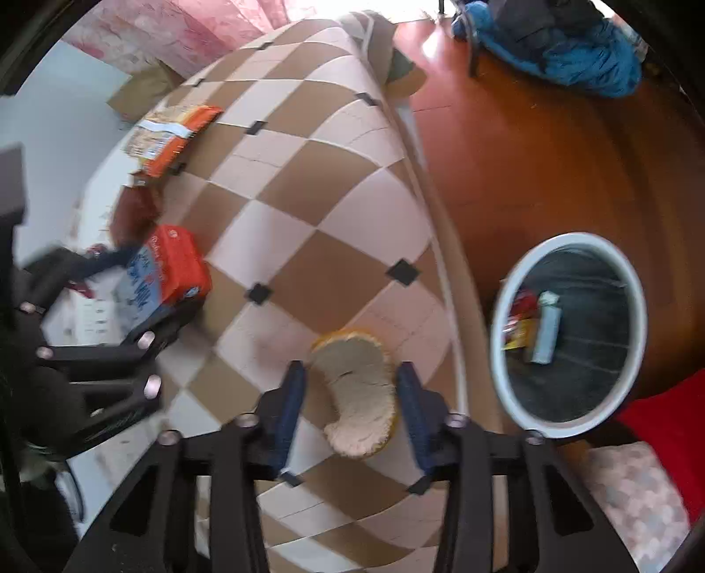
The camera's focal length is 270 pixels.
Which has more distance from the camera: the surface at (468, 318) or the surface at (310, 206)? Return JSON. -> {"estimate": "surface at (468, 318)"}
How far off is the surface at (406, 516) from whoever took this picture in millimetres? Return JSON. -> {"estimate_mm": 123}
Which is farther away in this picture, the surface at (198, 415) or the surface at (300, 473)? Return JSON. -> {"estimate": "surface at (198, 415)"}
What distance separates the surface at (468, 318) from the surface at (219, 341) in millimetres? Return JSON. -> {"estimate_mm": 166}
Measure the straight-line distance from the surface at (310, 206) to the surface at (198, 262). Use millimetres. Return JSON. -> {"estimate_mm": 83}
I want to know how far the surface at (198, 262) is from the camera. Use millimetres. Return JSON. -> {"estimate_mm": 156}
